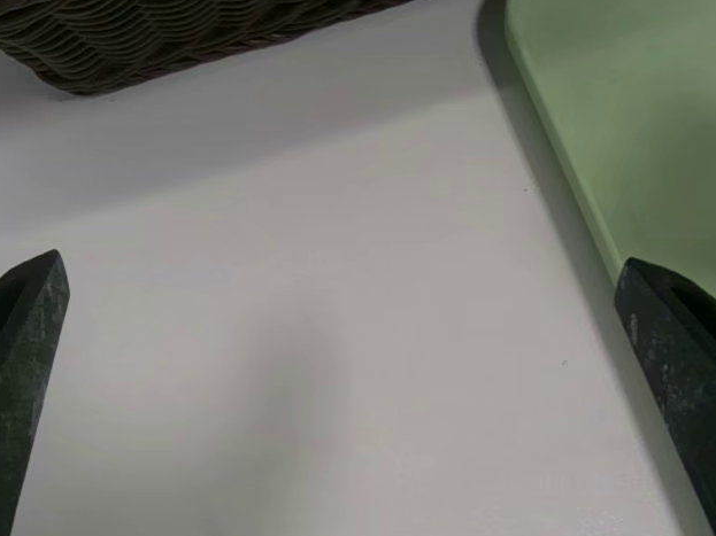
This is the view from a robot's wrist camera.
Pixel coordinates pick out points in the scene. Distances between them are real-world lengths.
A straight line from pixel (23, 528) to pixel (16, 8) would be 155 mm long.
Between pixel (91, 117) and pixel (561, 452), the distance is 206 mm.
Measured from the camera, pixel (23, 528) is 222 mm away.
